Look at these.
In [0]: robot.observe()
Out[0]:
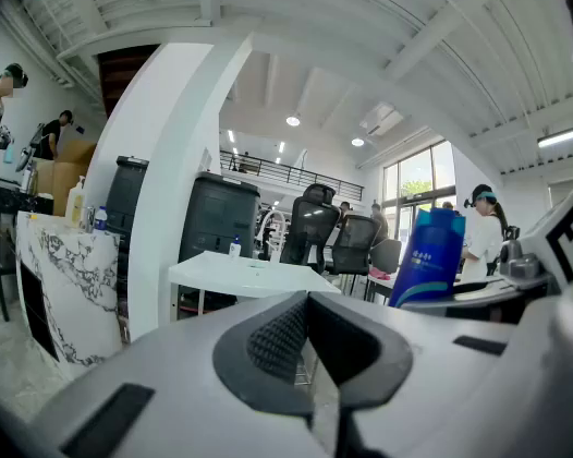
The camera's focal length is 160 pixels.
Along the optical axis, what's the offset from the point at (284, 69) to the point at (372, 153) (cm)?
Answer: Estimated 252 cm.
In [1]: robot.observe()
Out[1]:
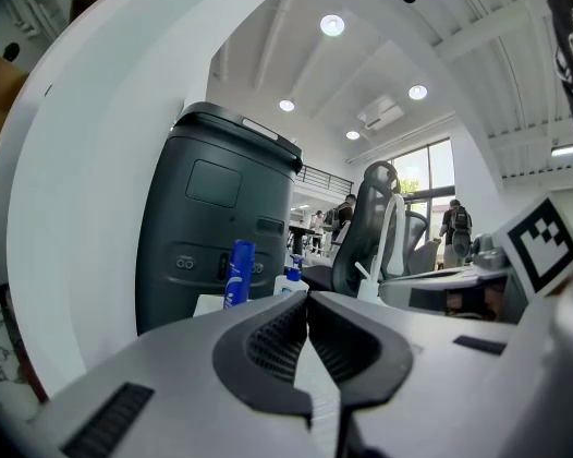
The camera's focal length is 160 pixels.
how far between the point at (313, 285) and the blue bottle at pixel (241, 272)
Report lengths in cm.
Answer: The distance is about 62 cm.
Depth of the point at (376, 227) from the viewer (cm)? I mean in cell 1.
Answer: Somewhere near 79 cm.
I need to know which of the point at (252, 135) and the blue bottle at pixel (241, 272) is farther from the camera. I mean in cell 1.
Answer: The point at (252, 135).
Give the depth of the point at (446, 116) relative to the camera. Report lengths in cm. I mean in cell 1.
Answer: The depth is 293 cm.
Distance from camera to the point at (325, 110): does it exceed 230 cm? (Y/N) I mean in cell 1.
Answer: Y
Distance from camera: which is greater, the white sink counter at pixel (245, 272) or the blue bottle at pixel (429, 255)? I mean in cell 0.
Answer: The more distant is the white sink counter.
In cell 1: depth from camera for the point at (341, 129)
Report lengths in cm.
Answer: 571 cm, roughly.
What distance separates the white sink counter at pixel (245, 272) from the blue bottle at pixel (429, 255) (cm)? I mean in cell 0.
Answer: Roughly 81 cm in a straight line.
